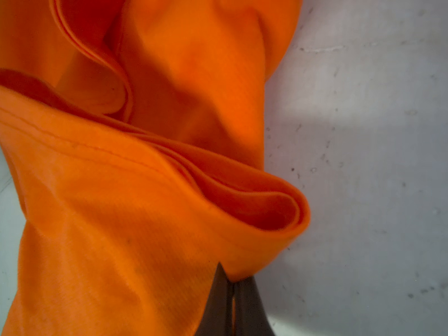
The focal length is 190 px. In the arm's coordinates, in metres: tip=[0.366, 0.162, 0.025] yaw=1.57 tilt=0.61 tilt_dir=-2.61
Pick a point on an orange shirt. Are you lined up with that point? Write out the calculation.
Orange shirt: at (120, 90)
Spot straight below the gripper: (238, 263)
Gap right in the image: about -0.061 m
Gap up in the image: about 0.088 m
Image right, in the arm's axes = (cos(yaw), sin(yaw)) = (cos(1.57), sin(1.57)) = (0.001, 1.000)
Image up, in the arm's axes = (-sin(yaw), cos(yaw)) = (-1.000, 0.001)
Move = gap right * image right + gap up * image up = -0.061 * (0.001, 1.000) + 0.088 * (-1.000, 0.001) = (-0.088, -0.061) m
Target = tip + move = (0.366, 0.162) + (-0.088, -0.061) = (0.278, 0.101) m
Length of the move = sqrt((-0.088)^2 + (-0.061)^2) = 0.107 m
Lined up (within 0.02 m)? 0.107 >= 0.02, so no
